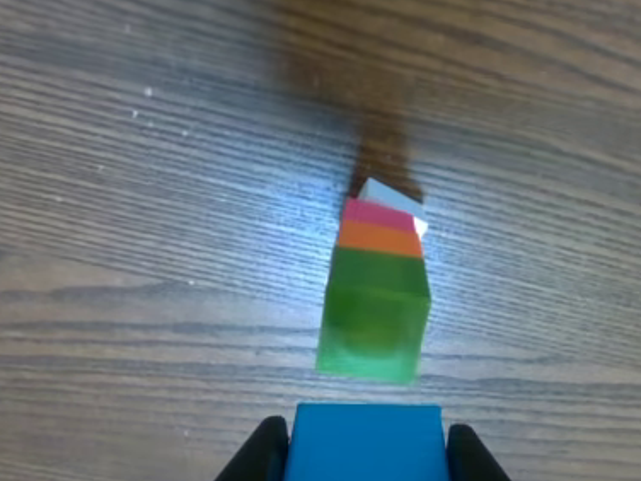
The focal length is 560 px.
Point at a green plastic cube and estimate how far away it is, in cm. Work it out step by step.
Pixel: (375, 292)
Edges: (366, 377), (384, 255)
Apparent size = sqrt((384 - 366)^2 + (377 - 255)^2) = 123 px
Physical size ≈ 3.3 cm
Distance from the camera = focal length * physical size / apparent size = 560 * 3.3 / 123 = 15.0 cm
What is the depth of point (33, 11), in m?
0.21
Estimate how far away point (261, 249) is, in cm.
24.2
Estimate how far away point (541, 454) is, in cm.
28.3
